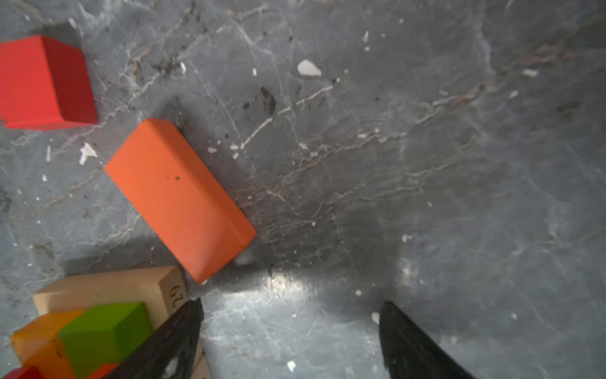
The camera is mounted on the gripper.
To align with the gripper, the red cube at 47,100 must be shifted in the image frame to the right.
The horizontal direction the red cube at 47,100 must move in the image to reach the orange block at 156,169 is right.
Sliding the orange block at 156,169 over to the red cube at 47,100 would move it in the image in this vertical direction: up.
